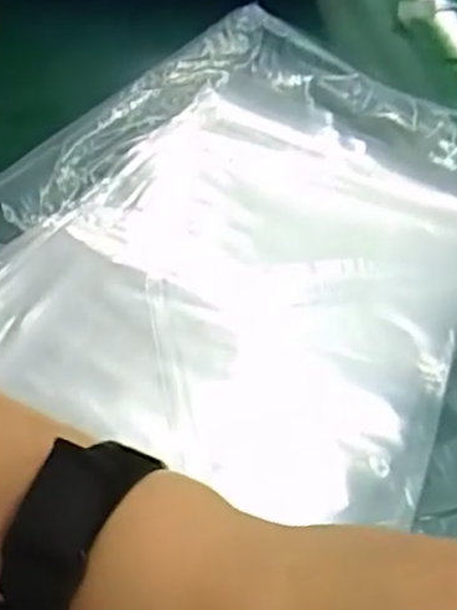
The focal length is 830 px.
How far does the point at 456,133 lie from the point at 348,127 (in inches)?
2.43

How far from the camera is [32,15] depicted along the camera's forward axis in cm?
53.2

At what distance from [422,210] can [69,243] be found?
7.62 inches

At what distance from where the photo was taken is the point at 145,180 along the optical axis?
0.448 meters

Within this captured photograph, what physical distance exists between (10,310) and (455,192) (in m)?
0.255

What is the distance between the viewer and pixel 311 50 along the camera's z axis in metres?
0.544

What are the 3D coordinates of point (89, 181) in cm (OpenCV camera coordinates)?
(-7.6, -6.8, 45.3)

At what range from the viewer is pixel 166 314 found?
39.0 cm

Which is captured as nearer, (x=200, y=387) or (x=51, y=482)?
(x=51, y=482)

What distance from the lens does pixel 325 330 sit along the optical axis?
39.5 cm

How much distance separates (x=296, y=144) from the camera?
0.490 m

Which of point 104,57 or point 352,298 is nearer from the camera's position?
point 352,298

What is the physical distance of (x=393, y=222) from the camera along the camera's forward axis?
0.452 metres

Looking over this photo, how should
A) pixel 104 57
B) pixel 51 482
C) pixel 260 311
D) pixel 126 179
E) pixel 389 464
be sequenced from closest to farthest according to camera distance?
pixel 51 482 → pixel 389 464 → pixel 260 311 → pixel 126 179 → pixel 104 57

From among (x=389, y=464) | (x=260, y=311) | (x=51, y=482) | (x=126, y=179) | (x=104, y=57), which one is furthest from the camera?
(x=104, y=57)

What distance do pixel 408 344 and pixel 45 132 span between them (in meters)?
0.235

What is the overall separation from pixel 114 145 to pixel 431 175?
18.1 cm

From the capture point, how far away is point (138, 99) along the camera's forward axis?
1.629ft

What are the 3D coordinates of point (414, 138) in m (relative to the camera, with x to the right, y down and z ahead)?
(0.109, -0.098, 0.503)

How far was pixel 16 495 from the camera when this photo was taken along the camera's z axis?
9.84 inches

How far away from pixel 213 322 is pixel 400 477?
10.8 centimetres

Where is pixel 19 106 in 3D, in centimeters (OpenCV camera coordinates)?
(-12.3, -11.7, 48.2)

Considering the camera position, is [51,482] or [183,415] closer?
[51,482]
